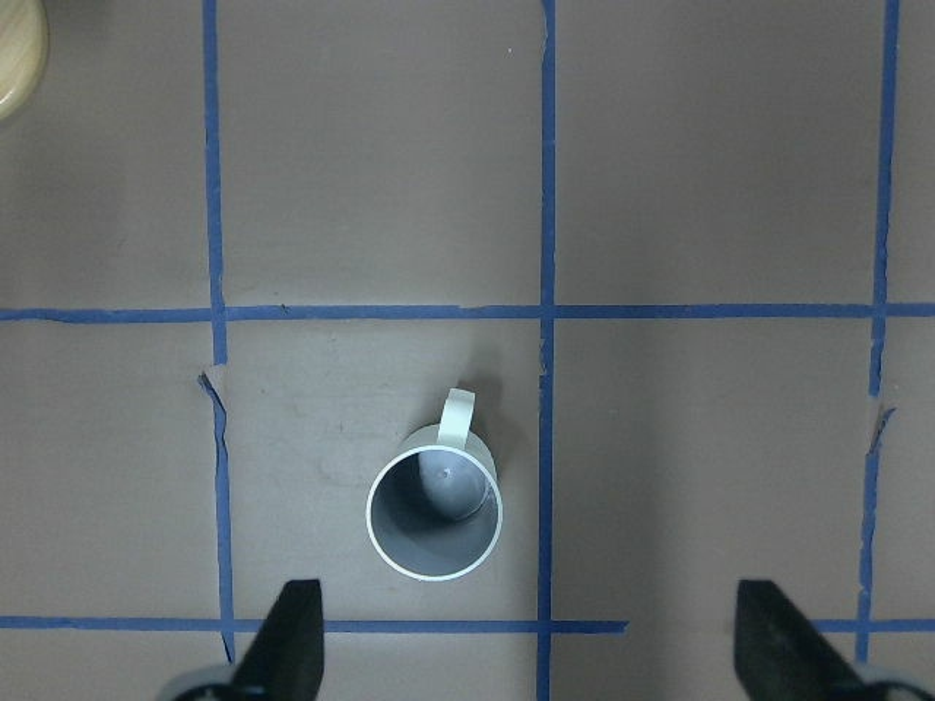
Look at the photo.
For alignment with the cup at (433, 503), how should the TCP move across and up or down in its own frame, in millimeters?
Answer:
44 to the left / 94 down
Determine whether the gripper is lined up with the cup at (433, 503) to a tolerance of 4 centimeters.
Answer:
nope
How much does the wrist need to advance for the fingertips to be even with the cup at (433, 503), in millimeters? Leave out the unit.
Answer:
339
